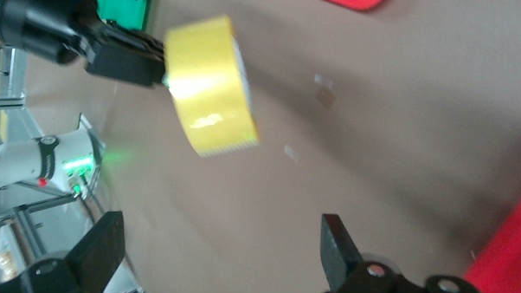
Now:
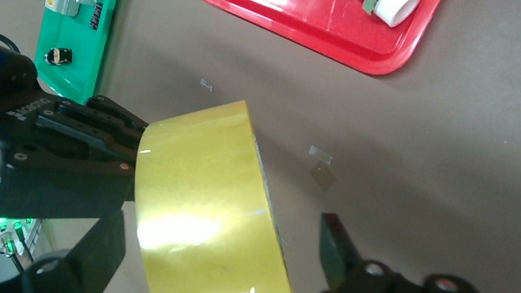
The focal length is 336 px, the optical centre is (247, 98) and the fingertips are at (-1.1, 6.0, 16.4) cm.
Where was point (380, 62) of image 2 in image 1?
out of view
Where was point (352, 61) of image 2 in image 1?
[345, 0]
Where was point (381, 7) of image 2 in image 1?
out of view
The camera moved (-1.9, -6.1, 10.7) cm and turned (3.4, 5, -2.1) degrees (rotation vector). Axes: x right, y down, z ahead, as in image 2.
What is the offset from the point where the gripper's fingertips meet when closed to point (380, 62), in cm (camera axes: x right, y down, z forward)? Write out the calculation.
Match in image 1: out of view, so can't triangulate
Estimated depth ~ 33.7 cm
Right of the camera = (x - centre x) * depth / focal length = (380 - 247) * 33.7 / 336 = 13.3 cm
Down from the camera = (y - centre y) * depth / focal length = (62 - 98) * 33.7 / 336 = -3.6 cm
Offset = (right, down, depth) - fingertips = (13.3, -3.6, 33.7) - (-1.1, 6.0, 16.4) = (14.4, -9.6, 17.3) cm
Would closing now pinch that exact spot? no
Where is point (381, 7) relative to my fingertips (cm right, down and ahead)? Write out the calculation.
Match in image 1: out of view, so can't triangulate
Estimated depth ~ 32.5 cm
Right of the camera = (x - centre x) * depth / focal length = (381 - 247) * 32.5 / 336 = 13.0 cm
Down from the camera = (y - centre y) * depth / focal length = (7 - 98) * 32.5 / 336 = -8.8 cm
Offset = (right, down, depth) - fingertips = (13.0, -8.8, 32.5) - (-1.1, 6.0, 16.4) = (14.1, -14.8, 16.1) cm
Would closing now pinch that exact spot? no
